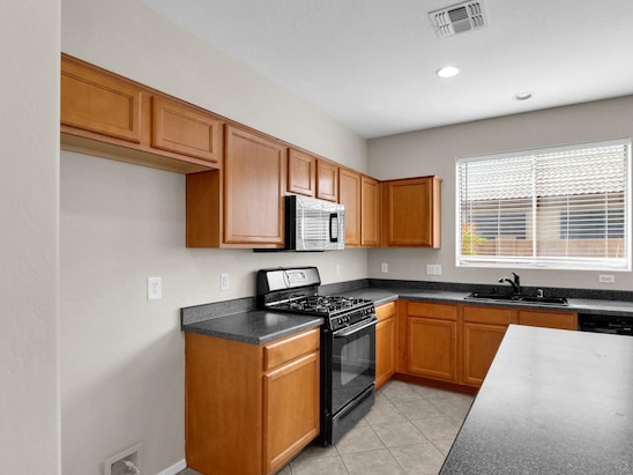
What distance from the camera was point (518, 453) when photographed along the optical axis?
2.53 feet

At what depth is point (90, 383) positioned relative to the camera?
74.1 inches

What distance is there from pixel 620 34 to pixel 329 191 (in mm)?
2236

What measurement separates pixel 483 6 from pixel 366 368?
2.57 meters

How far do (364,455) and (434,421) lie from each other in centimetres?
80

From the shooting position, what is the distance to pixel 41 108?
116 centimetres

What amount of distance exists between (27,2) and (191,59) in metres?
1.38

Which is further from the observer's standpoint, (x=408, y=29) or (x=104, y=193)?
(x=408, y=29)

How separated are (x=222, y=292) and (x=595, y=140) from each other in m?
3.60

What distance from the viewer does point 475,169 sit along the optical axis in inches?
161

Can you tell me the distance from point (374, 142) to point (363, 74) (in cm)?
172

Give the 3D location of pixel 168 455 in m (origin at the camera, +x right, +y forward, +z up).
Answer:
(-0.90, 2.24, -1.33)

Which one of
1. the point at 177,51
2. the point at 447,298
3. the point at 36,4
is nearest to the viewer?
the point at 36,4

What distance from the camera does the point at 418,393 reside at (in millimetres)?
3503

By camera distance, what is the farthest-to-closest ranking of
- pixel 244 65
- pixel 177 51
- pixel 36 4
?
1. pixel 244 65
2. pixel 177 51
3. pixel 36 4

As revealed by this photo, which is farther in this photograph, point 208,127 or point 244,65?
point 244,65

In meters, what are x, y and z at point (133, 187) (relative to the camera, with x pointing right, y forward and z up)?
(-1.02, 2.11, 0.27)

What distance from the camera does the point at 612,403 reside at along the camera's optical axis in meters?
1.02

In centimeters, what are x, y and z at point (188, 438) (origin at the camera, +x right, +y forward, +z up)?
(-81, 233, -128)

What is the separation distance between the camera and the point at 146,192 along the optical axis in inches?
85.6

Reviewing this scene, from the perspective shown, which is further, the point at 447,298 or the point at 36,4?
the point at 447,298

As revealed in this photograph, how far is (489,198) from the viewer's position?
3998 mm

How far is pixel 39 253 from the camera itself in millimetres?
1143
